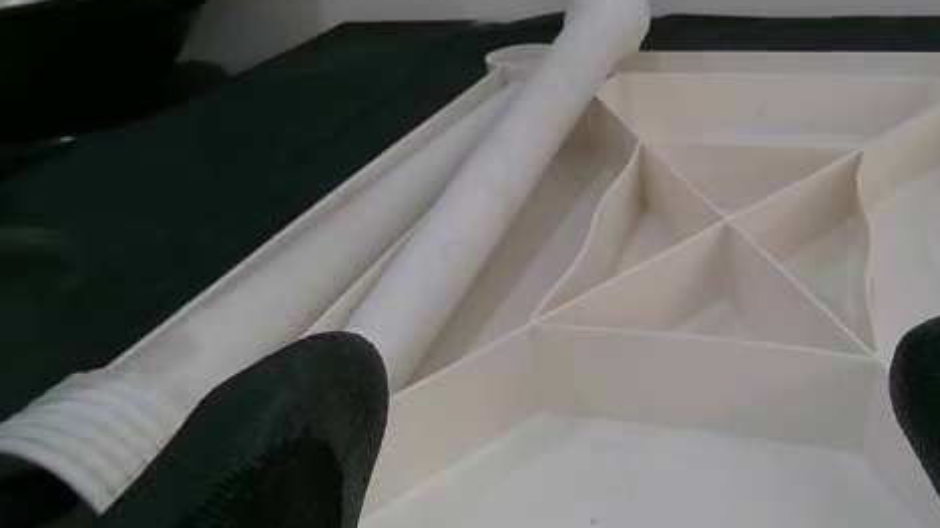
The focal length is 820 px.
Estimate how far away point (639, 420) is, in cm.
23.0
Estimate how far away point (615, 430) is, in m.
0.228
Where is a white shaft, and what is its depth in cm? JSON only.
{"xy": [406, 308], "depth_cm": 24.9}
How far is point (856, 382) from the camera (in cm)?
21.1
